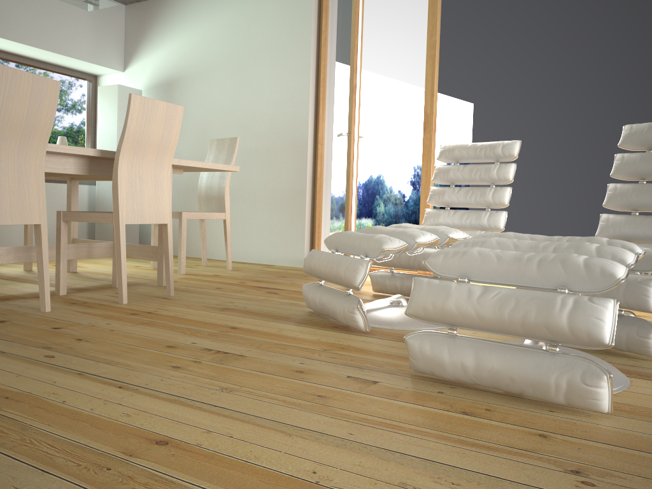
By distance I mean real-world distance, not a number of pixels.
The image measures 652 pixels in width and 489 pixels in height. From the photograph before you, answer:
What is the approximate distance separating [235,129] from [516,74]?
2.37m

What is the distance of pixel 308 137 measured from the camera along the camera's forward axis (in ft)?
15.1

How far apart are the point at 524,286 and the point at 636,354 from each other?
0.82 meters

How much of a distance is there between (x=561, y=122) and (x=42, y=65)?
4.60 metres

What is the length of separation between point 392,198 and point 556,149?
2222 cm

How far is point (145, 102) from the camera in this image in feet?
9.09

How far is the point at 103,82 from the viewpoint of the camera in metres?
5.80

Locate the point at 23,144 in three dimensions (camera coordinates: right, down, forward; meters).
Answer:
(-1.28, -0.35, 2.38)

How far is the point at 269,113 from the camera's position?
15.7 ft

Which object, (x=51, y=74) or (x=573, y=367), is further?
(x=51, y=74)

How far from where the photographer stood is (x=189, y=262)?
4.75 metres

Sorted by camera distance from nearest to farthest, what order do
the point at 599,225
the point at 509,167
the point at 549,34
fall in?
the point at 599,225 → the point at 509,167 → the point at 549,34

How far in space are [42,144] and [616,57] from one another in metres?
3.40

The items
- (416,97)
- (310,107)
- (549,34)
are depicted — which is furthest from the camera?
(416,97)

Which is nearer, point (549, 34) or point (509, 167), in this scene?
point (509, 167)

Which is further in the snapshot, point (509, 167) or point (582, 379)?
point (509, 167)

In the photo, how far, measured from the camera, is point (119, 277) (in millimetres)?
2752

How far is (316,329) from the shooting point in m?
2.33

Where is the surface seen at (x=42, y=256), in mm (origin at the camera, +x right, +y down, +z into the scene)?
(-1249, 126, 2486)

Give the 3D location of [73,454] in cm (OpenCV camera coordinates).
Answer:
(-50, 45, 111)

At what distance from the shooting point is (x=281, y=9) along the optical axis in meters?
4.72

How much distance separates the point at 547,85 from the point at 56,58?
166 inches

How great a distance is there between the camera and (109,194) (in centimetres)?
516
